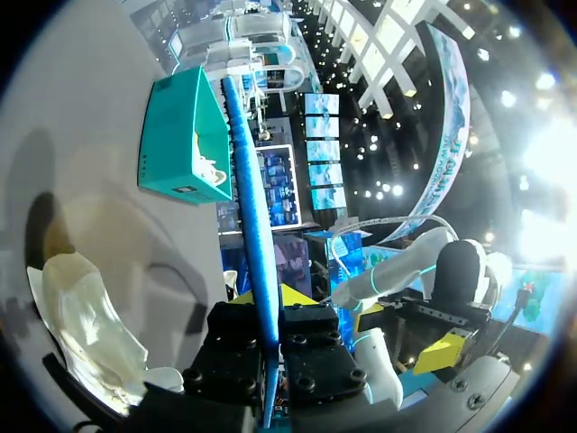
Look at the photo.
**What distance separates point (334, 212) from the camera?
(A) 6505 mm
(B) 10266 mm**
A

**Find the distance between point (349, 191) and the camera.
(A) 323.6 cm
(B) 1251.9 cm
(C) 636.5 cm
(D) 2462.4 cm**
C

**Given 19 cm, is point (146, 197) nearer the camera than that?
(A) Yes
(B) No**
B

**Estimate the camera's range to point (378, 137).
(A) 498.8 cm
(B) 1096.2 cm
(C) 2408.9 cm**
A

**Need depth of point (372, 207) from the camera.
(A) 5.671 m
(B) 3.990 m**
A

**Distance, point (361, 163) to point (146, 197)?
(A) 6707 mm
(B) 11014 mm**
A

